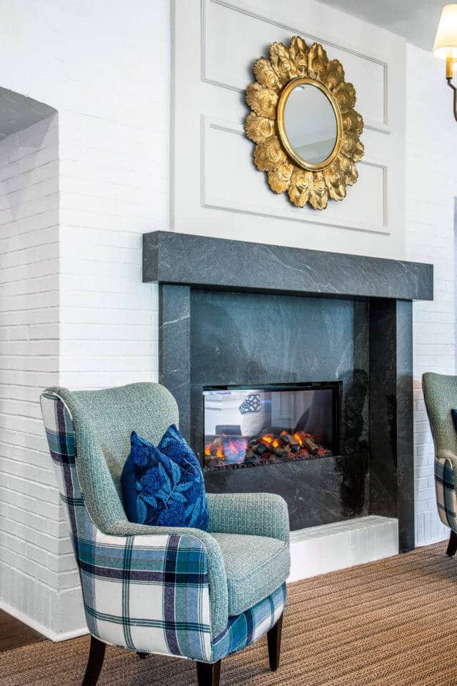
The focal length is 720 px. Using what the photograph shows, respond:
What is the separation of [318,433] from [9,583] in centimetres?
177

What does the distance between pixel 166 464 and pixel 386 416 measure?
82.2 inches

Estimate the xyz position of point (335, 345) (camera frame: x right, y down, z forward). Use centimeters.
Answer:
(59, 1, 398)

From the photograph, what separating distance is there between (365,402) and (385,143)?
1466mm

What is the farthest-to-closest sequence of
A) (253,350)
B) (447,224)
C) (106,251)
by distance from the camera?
(447,224), (253,350), (106,251)

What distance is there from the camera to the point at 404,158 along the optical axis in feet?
13.6

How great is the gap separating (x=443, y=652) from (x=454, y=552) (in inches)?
52.2

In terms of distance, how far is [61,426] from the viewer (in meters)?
2.26

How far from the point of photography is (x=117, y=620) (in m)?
2.13

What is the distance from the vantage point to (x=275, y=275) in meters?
3.39

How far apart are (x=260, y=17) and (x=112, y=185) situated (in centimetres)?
123

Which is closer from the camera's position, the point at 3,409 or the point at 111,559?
the point at 111,559

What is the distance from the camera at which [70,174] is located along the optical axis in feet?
9.45

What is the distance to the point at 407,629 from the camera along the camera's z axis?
2.87 m

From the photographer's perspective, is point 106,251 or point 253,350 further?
point 253,350

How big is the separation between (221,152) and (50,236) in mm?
938

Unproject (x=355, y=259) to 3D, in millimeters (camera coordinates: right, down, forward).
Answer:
(656, -434, 3738)

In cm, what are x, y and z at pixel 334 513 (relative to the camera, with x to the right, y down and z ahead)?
(59, 94, 399)

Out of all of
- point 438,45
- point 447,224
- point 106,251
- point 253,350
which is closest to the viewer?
point 438,45

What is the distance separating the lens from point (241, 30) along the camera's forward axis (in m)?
3.44

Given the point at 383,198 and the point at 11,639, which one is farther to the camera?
the point at 383,198

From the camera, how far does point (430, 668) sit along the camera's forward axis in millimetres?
2510

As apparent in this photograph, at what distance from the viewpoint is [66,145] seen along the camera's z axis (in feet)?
9.41
